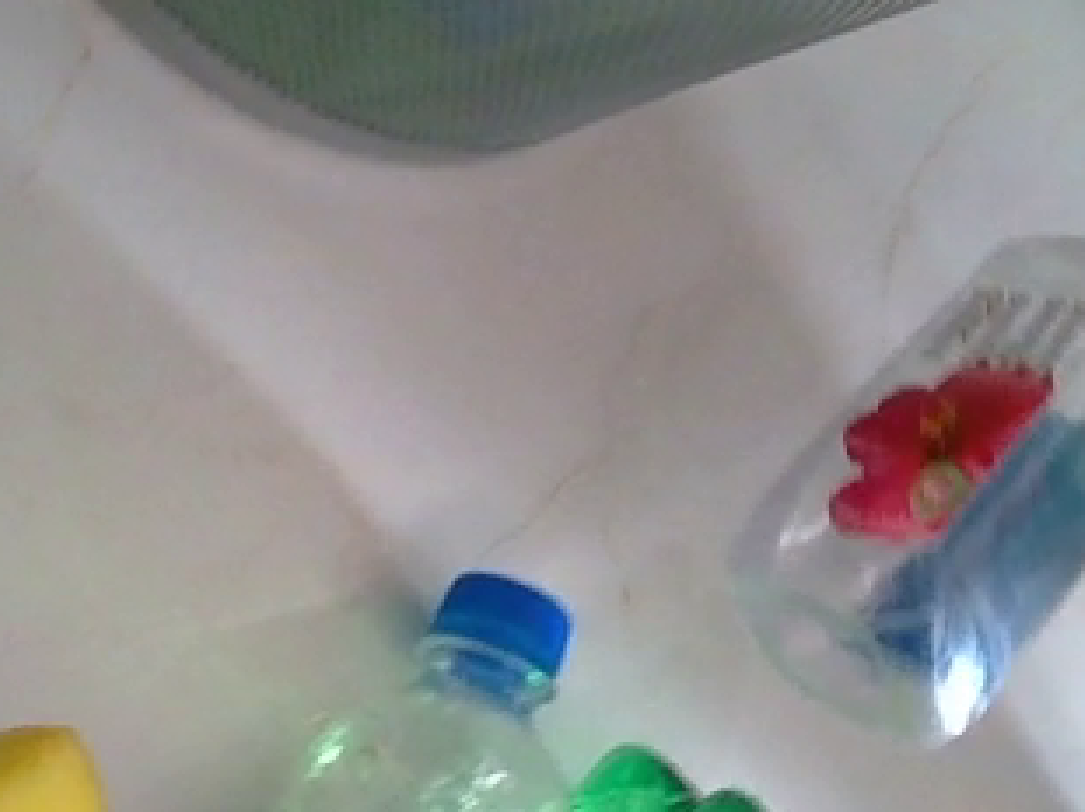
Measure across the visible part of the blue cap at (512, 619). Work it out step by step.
Actual size ≈ 2.9 cm
Opposite edges: (445, 596), (567, 639)
Size in pixels = √((567 − 445)² + (639 − 596)²) = 129 px
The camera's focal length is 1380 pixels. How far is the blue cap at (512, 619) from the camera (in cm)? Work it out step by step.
Distance = focal length × actual size ÷ size in pixels = 1380 × 2.9 ÷ 129 = 31.0 cm
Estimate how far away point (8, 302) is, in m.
0.276
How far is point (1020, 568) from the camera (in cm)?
28.1
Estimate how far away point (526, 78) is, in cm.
29.3
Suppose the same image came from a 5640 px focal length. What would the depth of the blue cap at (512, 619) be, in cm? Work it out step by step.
Distance = focal length × actual size ÷ size in pixels = 5640 × 2.9 ÷ 129 = 126.8 cm
